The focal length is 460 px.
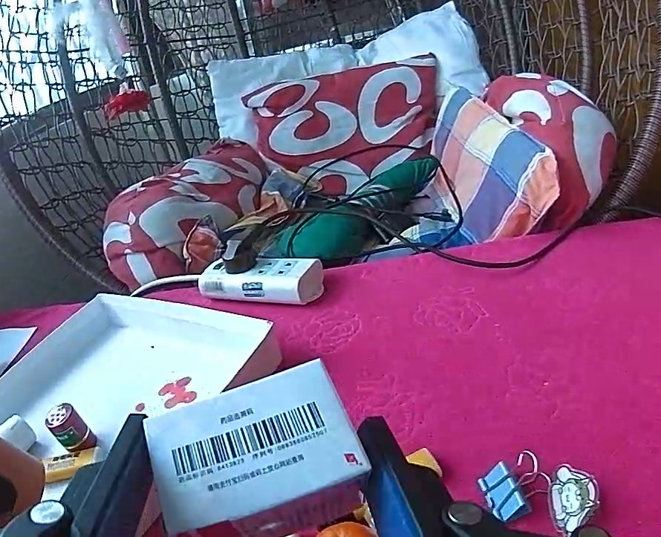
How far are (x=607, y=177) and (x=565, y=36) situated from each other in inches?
13.23

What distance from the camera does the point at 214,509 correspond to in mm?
88

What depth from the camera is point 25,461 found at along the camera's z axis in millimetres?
171

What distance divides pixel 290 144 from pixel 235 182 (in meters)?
0.162

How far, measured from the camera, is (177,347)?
1.390 ft

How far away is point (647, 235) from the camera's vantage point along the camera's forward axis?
0.393 meters

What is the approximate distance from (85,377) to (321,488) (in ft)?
1.337

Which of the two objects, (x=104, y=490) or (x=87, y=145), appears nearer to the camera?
(x=104, y=490)

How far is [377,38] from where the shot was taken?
91.9cm

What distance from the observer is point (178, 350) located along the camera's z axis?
418mm

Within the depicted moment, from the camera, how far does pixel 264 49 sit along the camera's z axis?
984 mm

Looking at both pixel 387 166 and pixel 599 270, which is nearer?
pixel 599 270

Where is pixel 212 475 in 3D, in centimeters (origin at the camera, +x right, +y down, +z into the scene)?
(-2.6, 4.7, 9.4)

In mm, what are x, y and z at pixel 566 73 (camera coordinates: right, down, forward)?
(391, -316, 622)

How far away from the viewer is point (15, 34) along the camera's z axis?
1.824ft

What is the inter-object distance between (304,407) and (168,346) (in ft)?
1.183

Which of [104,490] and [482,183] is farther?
[482,183]

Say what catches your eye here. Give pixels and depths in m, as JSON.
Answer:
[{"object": "tray", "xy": [127, 351], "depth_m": 0.437}, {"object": "charm", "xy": [573, 492], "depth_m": 0.200}, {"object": "white barcode box", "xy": [253, 448], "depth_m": 0.099}, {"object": "power strip", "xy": [261, 278], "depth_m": 0.448}]
